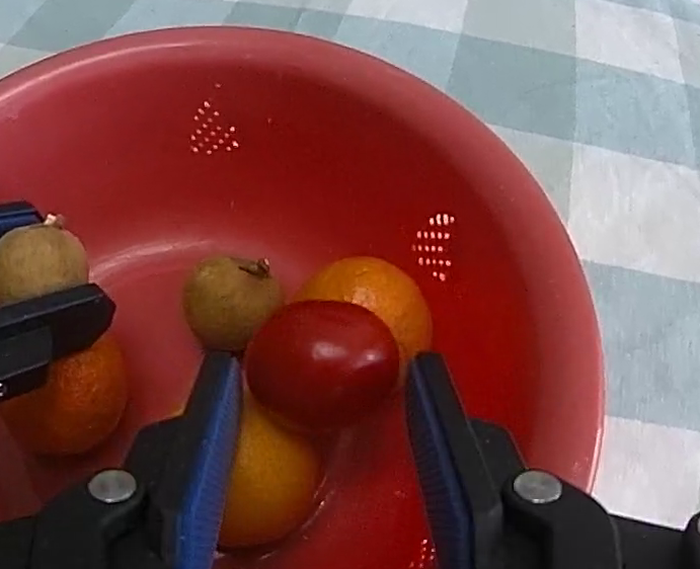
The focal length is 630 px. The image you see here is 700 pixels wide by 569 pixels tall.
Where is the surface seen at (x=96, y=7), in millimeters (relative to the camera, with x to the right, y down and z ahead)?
(-127, -137, 270)

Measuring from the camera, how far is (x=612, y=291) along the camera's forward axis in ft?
0.618

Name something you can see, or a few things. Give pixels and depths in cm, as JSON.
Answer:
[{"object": "oranges", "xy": [268, 472], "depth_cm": 13.2}, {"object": "tomato", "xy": [323, 364], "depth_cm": 12.5}]

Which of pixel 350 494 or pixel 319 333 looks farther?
pixel 350 494

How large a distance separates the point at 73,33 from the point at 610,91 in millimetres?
248

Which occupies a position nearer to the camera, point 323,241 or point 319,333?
point 319,333

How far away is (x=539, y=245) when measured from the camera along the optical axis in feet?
0.435

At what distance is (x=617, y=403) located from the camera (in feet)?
0.555

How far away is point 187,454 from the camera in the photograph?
0.306ft

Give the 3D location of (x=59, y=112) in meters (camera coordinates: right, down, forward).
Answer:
(-0.087, -0.050, 0.167)

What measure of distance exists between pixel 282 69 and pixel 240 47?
1.5 cm

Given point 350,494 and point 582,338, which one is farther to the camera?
point 350,494

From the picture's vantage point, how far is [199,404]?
0.347ft

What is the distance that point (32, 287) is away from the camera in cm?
12.9

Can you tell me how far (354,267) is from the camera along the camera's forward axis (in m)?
0.153

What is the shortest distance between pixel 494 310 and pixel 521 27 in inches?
6.88

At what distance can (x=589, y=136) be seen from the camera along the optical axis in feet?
0.731
